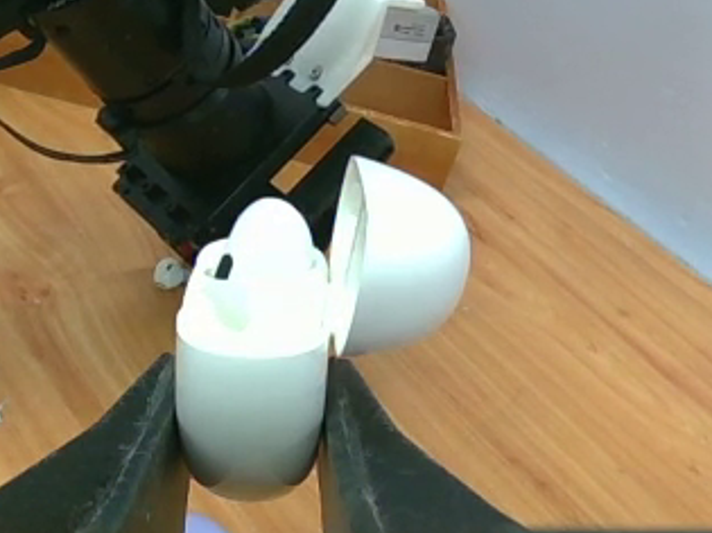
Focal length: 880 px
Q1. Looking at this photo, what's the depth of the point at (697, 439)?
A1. 0.496 m

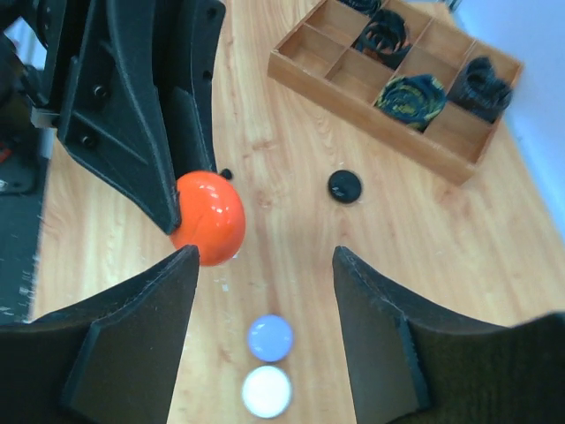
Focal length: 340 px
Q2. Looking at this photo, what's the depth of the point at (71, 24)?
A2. 0.162 m

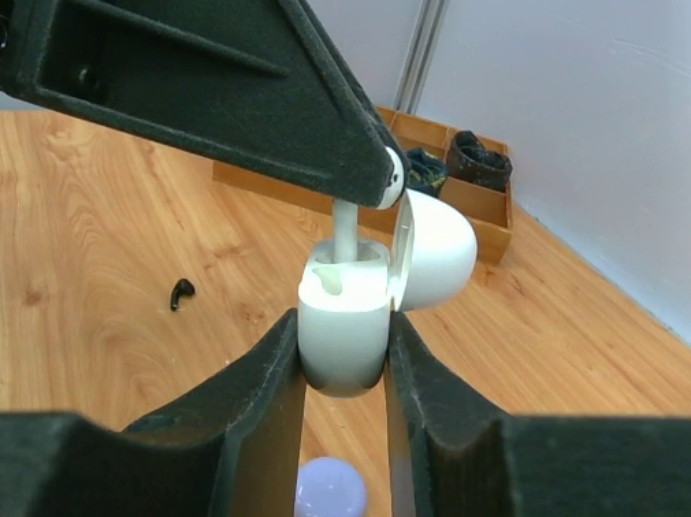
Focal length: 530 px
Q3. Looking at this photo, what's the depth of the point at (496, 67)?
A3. 0.783 m

